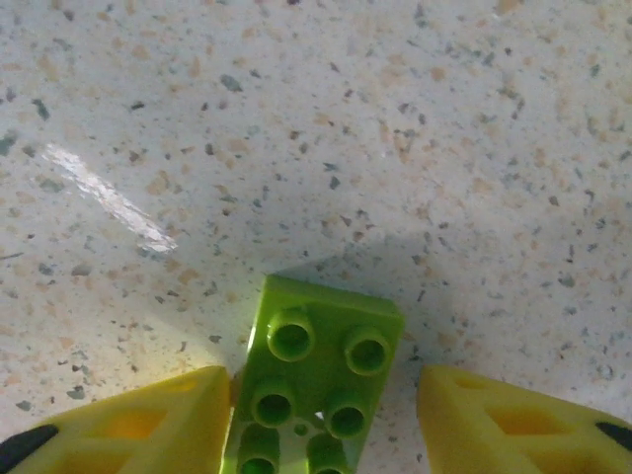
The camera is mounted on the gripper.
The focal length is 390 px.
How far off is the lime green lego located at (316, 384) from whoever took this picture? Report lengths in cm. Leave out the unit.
8.7
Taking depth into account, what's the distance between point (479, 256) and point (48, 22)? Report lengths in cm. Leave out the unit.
10.2
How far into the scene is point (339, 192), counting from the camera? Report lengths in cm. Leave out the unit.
8.5
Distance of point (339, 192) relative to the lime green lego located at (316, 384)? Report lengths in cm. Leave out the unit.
4.3
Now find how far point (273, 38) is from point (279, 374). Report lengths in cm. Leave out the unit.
7.1
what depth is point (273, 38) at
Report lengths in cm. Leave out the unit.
7.7
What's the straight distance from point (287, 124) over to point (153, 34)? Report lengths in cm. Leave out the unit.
3.1
